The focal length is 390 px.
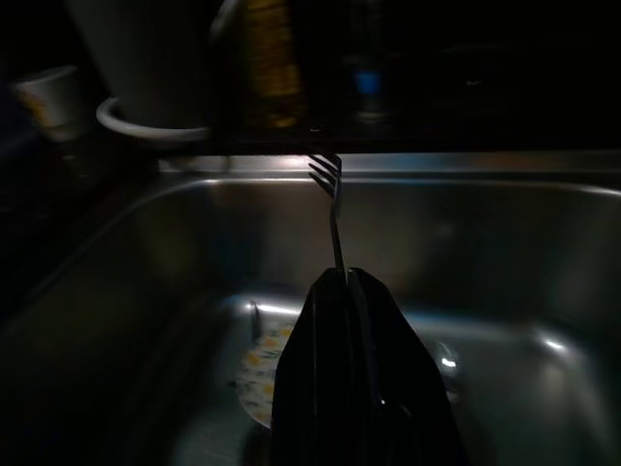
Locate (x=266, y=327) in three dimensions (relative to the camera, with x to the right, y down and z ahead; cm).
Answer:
(-5.6, 12.3, 47.4)

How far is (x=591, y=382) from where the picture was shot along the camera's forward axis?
35.0 centimetres

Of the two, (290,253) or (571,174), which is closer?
(571,174)

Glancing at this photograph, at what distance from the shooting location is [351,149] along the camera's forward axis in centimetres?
37.8

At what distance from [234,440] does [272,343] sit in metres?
0.103

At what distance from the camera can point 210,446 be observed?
1.206 ft

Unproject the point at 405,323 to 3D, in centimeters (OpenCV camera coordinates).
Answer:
(1.9, 2.1, 8.2)

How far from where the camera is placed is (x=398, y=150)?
1.184 feet

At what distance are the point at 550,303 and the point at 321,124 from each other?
11.16 inches

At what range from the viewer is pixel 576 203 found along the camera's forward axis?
12.04 inches

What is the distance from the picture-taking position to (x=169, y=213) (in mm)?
418

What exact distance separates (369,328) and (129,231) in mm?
372

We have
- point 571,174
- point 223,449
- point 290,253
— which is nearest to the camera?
point 571,174

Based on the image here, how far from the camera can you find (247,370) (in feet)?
1.355

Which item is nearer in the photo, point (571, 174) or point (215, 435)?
point (571, 174)

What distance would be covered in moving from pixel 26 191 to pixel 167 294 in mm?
176

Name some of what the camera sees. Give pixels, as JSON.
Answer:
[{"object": "metal fork", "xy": [335, 223]}]

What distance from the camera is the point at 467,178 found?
334 millimetres
